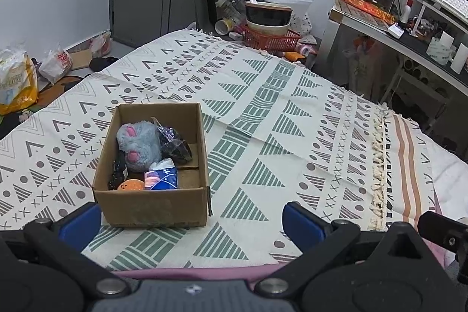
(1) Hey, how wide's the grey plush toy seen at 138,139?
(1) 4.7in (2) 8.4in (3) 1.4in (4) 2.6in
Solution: 4
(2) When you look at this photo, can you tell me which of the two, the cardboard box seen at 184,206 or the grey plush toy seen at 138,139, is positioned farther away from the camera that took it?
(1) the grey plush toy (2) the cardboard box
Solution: 1
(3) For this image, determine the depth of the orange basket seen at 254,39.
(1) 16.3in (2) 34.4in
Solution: 2
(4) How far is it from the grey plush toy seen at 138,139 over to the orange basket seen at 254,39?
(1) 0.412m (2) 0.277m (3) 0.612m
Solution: 3
